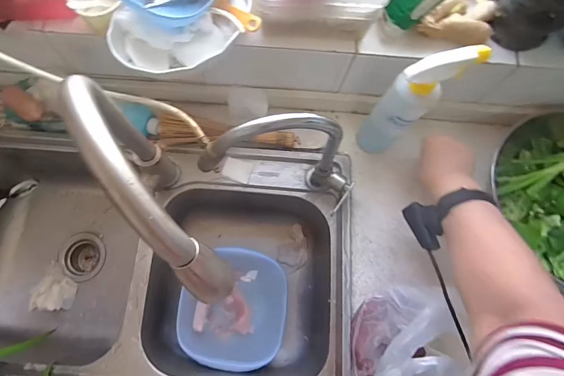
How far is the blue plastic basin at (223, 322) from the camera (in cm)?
66.6
